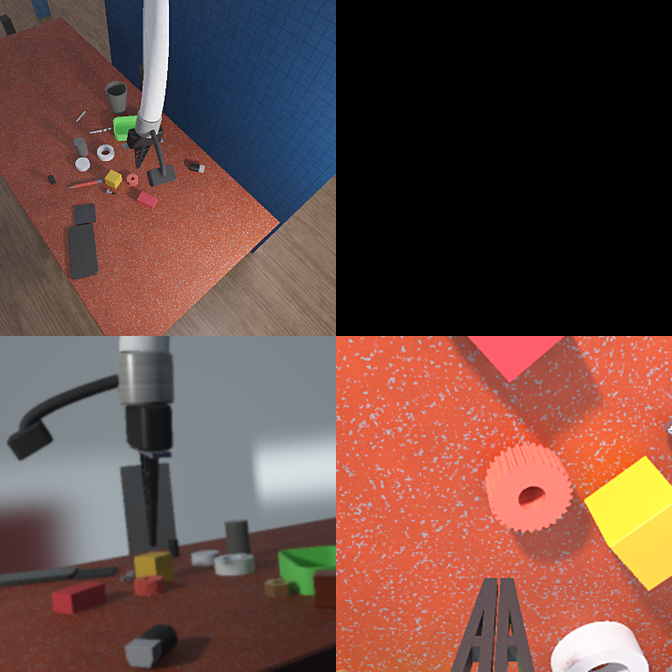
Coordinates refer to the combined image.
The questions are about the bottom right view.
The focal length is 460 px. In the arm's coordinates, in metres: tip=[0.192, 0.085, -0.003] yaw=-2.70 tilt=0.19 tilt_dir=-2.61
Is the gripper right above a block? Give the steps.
Block: at (648, 524)
Where the gripper would land: (481, 491)
Offset right in the picture ≈ 0.067 m
Offset up in the picture ≈ -0.002 m
Picture right, in the arm's axes = (cos(yaw), sin(yaw)) = (cos(-2.70), sin(-2.70)) = (-0.904, -0.427)
Picture up, in the arm's axes = (-sin(yaw), cos(yaw)) = (0.427, -0.904)
Move = offset right × picture right + offset up × picture up = 0.067 × (-0.904, -0.427) + (-0.002) × (0.427, -0.904) = (-0.061, -0.027) m
Target = tip + move = (0.192, 0.085) + (-0.061, -0.027) = (0.131, 0.058) m
Length of the move = √((-0.061)² + (-0.027)²) = 0.067 m
Lined up (within 0.02 m)? 0.067 ≥ 0.02, so no
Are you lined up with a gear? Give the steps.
Gear: at (532, 501)
Where the gripper would land: (481, 491)
Offset right in the picture ≈ 0.022 m
Offset up in the picture ≈ -0.002 m
Picture right, in the arm's axes = (cos(yaw), sin(yaw)) = (cos(-2.70), sin(-2.70)) = (-0.904, -0.427)
Picture up, in the arm's axes = (-sin(yaw), cos(yaw)) = (0.427, -0.904)
Move = offset right × picture right + offset up × picture up = 0.022 × (-0.904, -0.427) + (-0.002) × (0.427, -0.904) = (-0.021, -0.008) m
Target = tip + move = (0.192, 0.085) + (-0.021, -0.008) = (0.171, 0.077) m
Length of the move = √((-0.021)² + (-0.008)²) = 0.022 m
Lined up (within 0.02 m)? 0.022 ≥ 0.02, so no
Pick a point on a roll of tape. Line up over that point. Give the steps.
Roll of tape: at (597, 650)
Where the gripper would land: (481, 491)
Offset right in the picture ≈ 0.057 m
Offset up in the picture ≈ -0.100 m
Picture right, in the arm's axes = (cos(yaw), sin(yaw)) = (cos(-2.70), sin(-2.70)) = (-0.904, -0.427)
Picture up, in the arm's axes = (-sin(yaw), cos(yaw)) = (0.427, -0.904)
Move = offset right × picture right + offset up × picture up = 0.057 × (-0.904, -0.427) + (-0.100) × (0.427, -0.904) = (-0.094, 0.066) m
Target = tip + move = (0.192, 0.085) + (-0.094, 0.066) = (0.098, 0.151) m
Length of the move = √((-0.094)² + 0.066²) = 0.115 m
Lined up already (within 0.02 m)? 0.115 ≥ 0.02, so no
